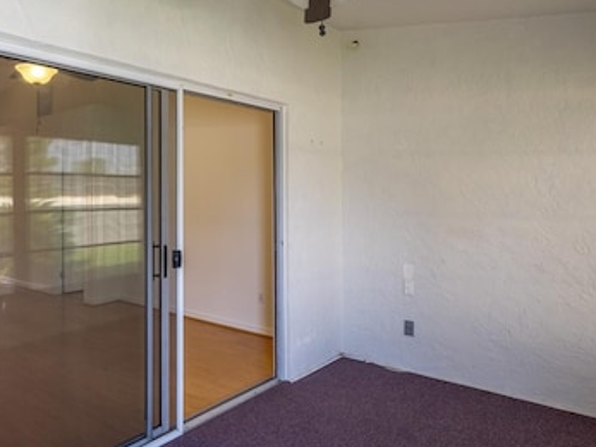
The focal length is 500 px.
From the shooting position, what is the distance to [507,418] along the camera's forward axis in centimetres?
342

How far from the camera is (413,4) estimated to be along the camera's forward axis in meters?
3.42

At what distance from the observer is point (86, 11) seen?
7.09ft

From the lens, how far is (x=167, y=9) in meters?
2.59

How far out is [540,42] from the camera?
11.8 feet

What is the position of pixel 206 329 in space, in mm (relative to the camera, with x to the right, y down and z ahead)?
(-959, 1075, 5095)

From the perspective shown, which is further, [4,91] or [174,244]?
[174,244]

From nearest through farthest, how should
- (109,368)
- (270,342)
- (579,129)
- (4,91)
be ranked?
(4,91)
(109,368)
(579,129)
(270,342)

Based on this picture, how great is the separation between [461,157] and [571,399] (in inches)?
69.0

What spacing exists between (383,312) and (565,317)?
3.99 ft

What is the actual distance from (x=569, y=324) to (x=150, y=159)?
294 cm

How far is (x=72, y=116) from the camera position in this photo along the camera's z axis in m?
2.17

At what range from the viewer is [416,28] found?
12.8 feet

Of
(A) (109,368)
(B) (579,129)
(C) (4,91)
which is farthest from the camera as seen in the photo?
(B) (579,129)

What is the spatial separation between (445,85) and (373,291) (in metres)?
1.70

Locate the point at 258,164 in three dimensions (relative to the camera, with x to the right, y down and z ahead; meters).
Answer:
(-0.41, -0.59, 4.88)

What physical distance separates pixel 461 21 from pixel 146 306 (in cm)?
299

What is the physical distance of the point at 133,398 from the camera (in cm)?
261

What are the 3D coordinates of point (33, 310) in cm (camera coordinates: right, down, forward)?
(-117, 38, 207)

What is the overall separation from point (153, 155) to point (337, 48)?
2182 millimetres

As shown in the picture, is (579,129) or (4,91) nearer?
(4,91)

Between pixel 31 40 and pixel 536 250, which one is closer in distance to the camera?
pixel 31 40

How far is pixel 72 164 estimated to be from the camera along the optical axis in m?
2.19
